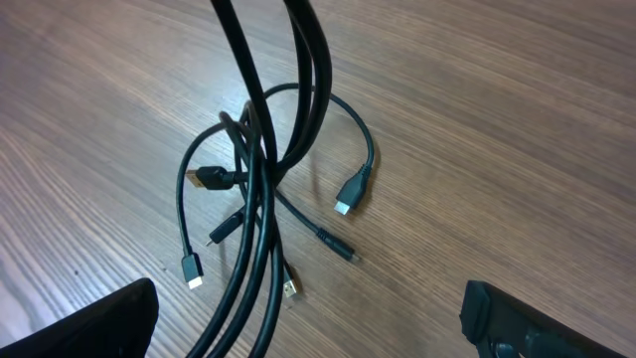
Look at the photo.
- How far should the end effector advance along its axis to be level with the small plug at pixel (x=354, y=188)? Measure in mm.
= 201
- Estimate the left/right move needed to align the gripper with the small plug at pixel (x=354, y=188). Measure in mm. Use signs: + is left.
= -36
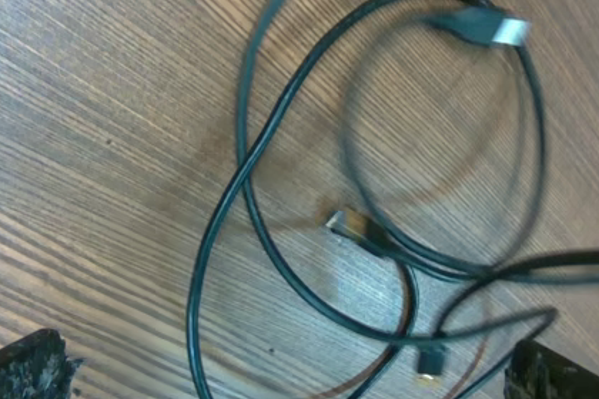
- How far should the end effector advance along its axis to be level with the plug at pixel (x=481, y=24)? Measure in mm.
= 209
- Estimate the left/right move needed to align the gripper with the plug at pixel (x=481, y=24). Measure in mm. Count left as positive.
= -108
